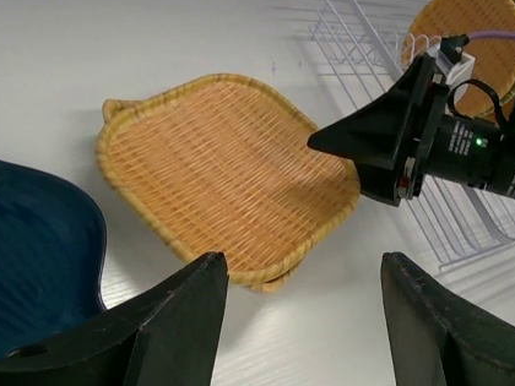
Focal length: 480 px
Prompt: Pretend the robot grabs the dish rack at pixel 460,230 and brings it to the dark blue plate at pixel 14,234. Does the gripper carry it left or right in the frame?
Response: left

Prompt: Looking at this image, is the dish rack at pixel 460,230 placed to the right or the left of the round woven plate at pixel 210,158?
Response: right

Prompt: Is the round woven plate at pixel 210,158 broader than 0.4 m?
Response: nope

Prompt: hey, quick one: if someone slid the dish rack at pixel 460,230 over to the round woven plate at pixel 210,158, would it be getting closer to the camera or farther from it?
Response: closer

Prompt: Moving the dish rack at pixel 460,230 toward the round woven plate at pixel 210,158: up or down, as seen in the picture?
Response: up

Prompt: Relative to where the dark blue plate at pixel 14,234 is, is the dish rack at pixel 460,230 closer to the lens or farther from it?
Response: farther

